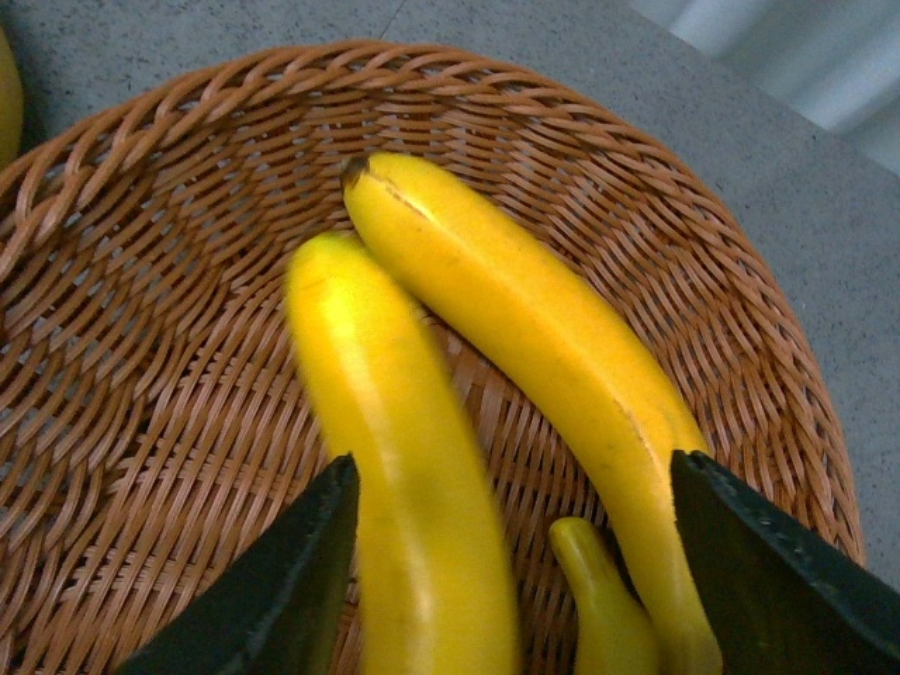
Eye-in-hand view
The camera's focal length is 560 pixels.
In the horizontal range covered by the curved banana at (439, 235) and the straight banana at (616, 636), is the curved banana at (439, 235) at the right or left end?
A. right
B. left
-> B
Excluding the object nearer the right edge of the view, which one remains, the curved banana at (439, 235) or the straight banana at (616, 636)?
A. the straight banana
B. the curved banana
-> B
